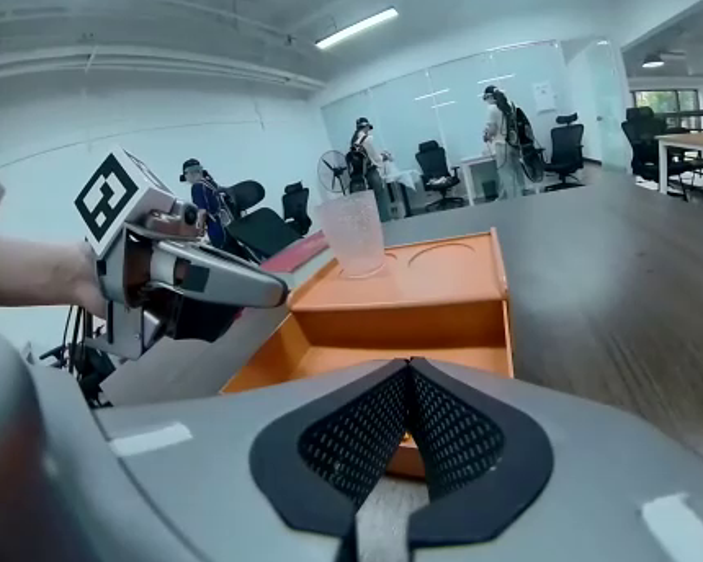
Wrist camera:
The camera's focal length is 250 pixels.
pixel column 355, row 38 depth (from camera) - 122 in.
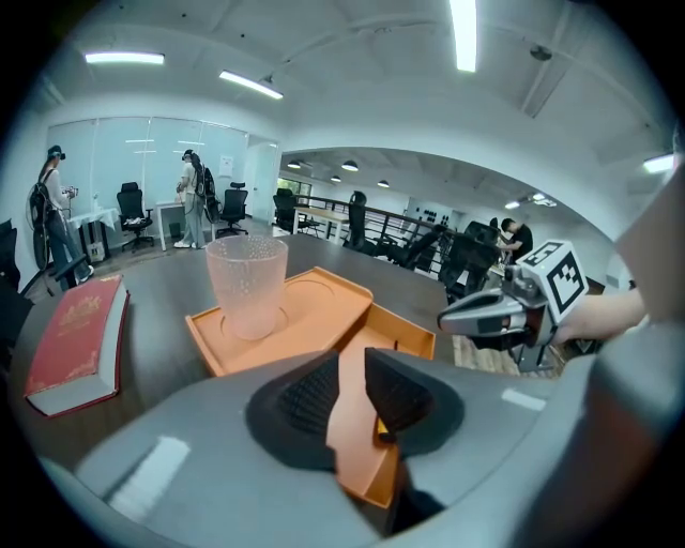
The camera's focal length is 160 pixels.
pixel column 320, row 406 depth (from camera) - 3 in.
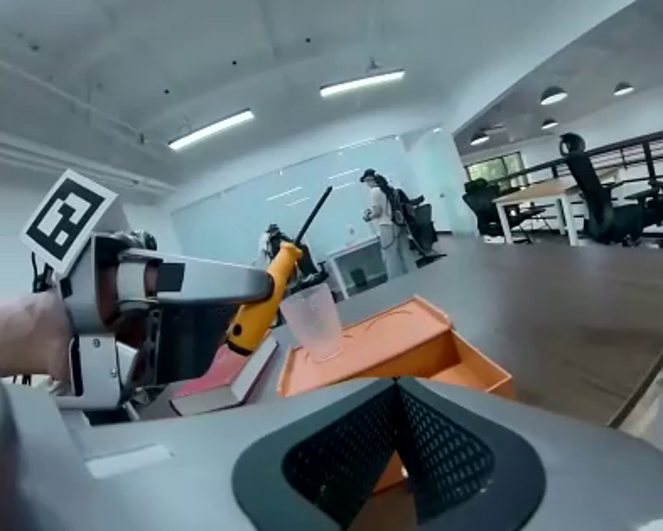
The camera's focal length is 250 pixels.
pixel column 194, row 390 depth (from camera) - 20 in.
